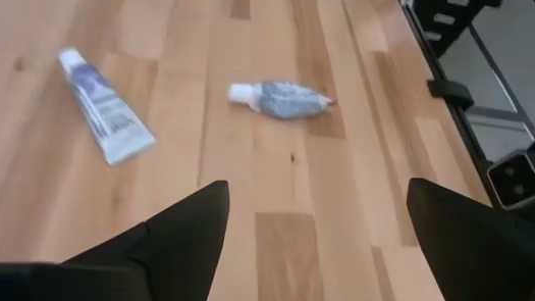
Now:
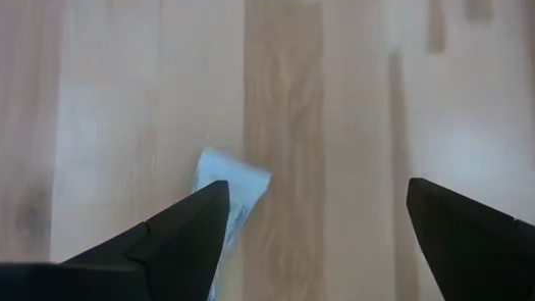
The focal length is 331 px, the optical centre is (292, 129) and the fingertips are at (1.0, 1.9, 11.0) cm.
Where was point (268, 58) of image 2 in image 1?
[276, 264]
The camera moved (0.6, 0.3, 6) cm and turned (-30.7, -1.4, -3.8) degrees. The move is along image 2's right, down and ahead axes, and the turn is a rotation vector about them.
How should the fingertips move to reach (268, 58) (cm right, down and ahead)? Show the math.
In image 1: (276, 264)
Lens distortion: small
Corrected for the turn = (276, 264) rotated by (30.7, 1.4, 3.8) degrees = (282, 79)
Disparity in y = 79 - 58 = 21 px
Pixels from centre = 79 - 129 = -50 px
Depth = (focal length * move down - pixels from centre * move ahead) / disparity = (331 * 0.3 - (-50) * 6) / 21 = (99.3 - (-300)) / 21 = 399.3 / 21 = 19.0 cm
Right of the camera = (x - centre x) * depth / focal length = (268 - 292) * 19.0 / 331 = -1.4 cm
Down from the camera = (y - centre y) * depth / focal length = (58 - 129) * 19.0 / 331 = -4.1 cm
From the fingertips = (right, down, depth) - fingertips = (-1.4, -4.1, 19.0) - (1.0, 1.9, 11.0) = (-2.4, -6.0, 8.0) cm
Would the fingertips close on that exact spot? no
